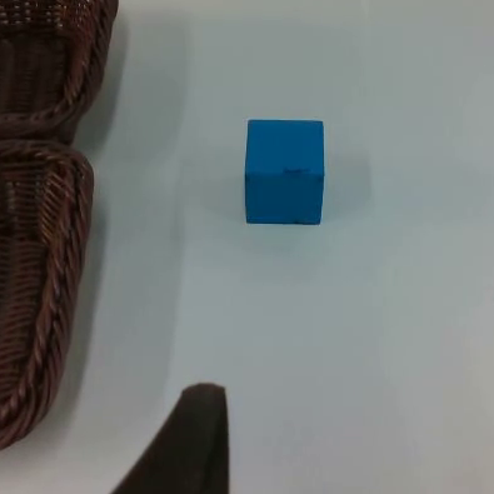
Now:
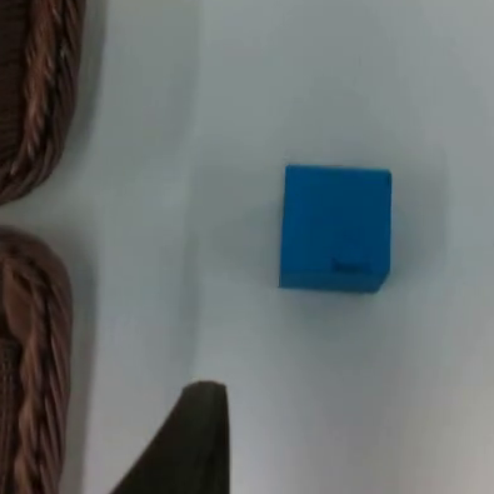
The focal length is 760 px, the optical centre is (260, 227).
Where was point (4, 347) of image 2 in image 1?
[35, 248]
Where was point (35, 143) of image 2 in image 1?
[73, 96]
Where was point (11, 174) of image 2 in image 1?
[55, 111]
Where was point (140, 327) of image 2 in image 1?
[139, 248]
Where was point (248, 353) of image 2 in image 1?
[222, 262]
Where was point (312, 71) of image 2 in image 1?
[266, 104]
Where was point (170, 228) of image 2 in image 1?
[163, 190]
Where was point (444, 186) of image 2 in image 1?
[365, 163]
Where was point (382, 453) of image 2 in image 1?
[329, 320]
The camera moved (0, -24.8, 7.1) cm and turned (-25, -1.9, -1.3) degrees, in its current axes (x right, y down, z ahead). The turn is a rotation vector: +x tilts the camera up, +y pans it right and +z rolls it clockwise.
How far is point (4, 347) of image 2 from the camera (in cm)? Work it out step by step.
In image 1: (35, 248)
Lens distortion: small
Corrected for the turn = (35, 248) rotated by (25, 1.9, 1.3) degrees = (47, -106)
Shift in y = -106 - 347 = -453 px
Pixels from centre = -106 - 227 = -333 px
Depth = (focal length * move down - pixels from centre * move ahead) / shift = (760 * (-24.8) - (-333) * 7.1) / (-453) = (-18848 - (-2364.3)) / (-453) = -16483.7 / (-453) = 36.4 cm
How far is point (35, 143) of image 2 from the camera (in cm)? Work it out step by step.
In image 1: (73, 96)
Lens distortion: small
Corrected for the turn = (73, 96) rotated by (25, 1.9, 1.3) degrees = (73, -303)
Shift in y = -303 - 143 = -446 px
Pixels from centre = -303 - 227 = -530 px
Depth = (focal length * move down - pixels from centre * move ahead) / shift = (760 * (-24.8) - (-530) * 7.1) / (-446) = (-18848 - (-3763)) / (-446) = -15085 / (-446) = 33.8 cm
